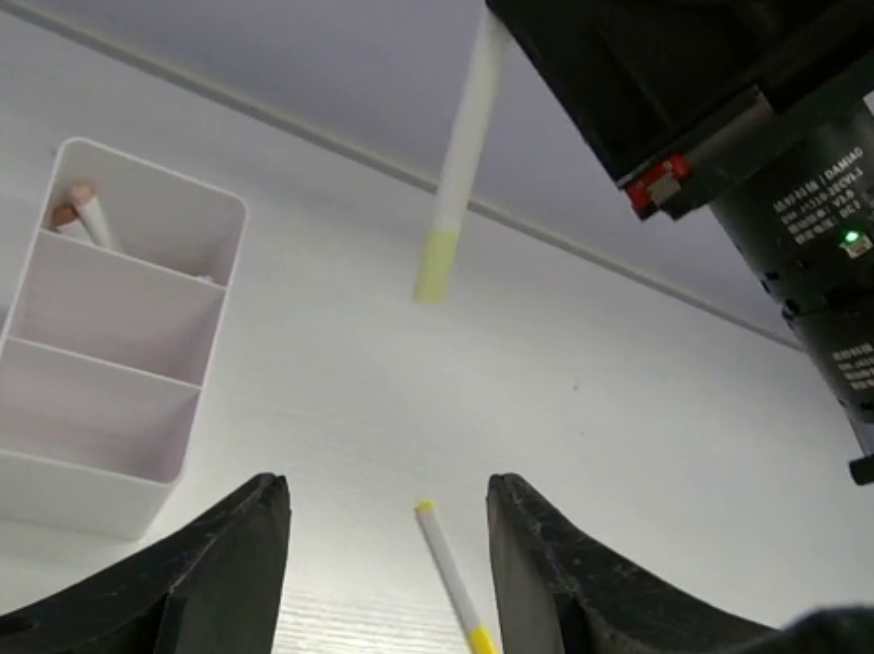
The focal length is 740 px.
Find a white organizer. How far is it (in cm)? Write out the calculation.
Pixel: (82, 399)
Endpoints: (55, 524), (163, 168)
Size in pixels = √((163 - 55)² + (524 - 168)²) = 372 px
Actual size ≈ 19.3 cm
Depth = focal length · actual size / size in pixels = 740 · 19.3 / 372 = 38.4 cm
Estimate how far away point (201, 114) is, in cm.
62.0
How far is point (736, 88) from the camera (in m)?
0.227
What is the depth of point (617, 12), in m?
0.241
